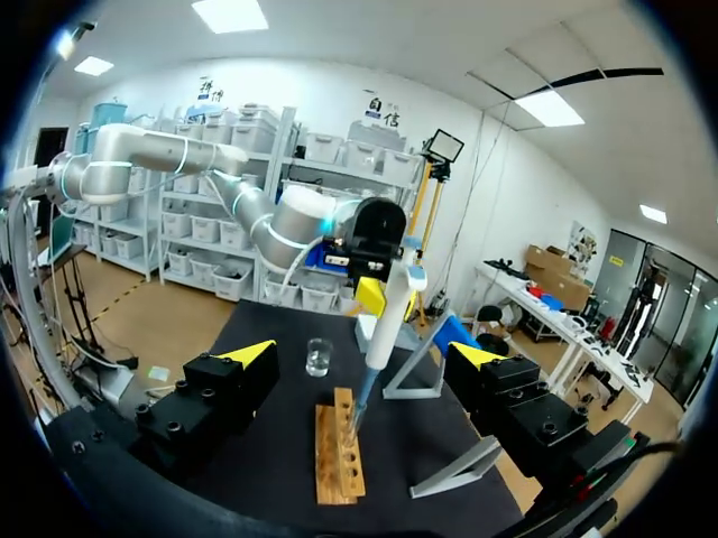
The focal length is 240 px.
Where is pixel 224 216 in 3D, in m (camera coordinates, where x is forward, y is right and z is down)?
(2.202, -1.491, -0.481)

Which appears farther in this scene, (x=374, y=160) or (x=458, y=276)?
(x=458, y=276)

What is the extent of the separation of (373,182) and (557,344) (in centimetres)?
340.2

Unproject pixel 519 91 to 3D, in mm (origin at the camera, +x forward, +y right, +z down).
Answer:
(1434, 1487, -1623)

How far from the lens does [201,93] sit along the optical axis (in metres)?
1.71

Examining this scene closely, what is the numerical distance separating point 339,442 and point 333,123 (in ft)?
8.12

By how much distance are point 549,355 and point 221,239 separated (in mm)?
3928

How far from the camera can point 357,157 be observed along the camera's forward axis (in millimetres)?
1771

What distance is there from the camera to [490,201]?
8.437ft

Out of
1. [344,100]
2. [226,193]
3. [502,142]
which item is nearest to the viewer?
[226,193]

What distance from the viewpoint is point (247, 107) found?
148.7 centimetres

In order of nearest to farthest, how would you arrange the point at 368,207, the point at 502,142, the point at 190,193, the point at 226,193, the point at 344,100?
the point at 368,207 < the point at 226,193 < the point at 190,193 < the point at 344,100 < the point at 502,142

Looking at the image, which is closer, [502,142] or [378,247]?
[378,247]

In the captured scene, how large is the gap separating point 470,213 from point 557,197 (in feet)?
5.91

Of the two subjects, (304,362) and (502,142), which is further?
(502,142)

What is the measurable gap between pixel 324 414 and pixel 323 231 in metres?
0.39

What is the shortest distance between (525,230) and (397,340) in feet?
10.00

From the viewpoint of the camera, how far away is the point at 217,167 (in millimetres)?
546

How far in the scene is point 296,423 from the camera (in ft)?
1.32

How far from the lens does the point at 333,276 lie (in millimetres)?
2359

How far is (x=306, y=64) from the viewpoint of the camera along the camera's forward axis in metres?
1.83

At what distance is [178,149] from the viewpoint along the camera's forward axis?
1.310 ft

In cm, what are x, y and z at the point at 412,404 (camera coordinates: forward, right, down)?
(52.3, 12.5, 36.8)
